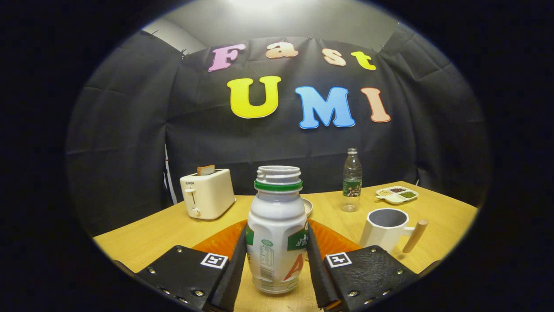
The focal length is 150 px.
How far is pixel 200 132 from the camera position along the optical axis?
75.7cm

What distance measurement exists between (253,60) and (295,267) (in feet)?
3.64

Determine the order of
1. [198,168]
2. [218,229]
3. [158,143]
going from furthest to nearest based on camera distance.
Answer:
1. [158,143]
2. [198,168]
3. [218,229]

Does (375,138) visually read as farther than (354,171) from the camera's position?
Yes

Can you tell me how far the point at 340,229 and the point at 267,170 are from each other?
0.30 meters

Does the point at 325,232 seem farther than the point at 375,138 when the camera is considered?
No

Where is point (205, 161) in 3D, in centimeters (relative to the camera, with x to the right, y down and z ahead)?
(-40.4, 3.2, 75.8)

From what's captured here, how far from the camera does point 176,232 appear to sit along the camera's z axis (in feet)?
0.87

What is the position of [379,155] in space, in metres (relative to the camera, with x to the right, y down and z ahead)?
(0.645, -0.011, 0.758)

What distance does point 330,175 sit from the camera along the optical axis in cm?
76.0

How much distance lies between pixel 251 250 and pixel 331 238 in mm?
66

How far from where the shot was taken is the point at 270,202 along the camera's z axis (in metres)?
0.10

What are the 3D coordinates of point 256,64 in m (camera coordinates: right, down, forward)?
(-0.135, -0.690, 0.771)

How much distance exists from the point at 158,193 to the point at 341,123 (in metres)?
1.18

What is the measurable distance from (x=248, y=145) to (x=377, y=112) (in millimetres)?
860

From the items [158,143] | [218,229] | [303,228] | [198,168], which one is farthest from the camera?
[158,143]

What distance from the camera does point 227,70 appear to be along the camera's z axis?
0.77 m

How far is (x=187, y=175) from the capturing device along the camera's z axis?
2.473 feet

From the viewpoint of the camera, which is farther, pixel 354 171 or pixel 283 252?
pixel 354 171

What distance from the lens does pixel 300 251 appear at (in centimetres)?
9.4

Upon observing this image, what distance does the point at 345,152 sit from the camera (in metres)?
0.76

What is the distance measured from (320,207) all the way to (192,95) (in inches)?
39.42

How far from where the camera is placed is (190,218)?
37.6 cm
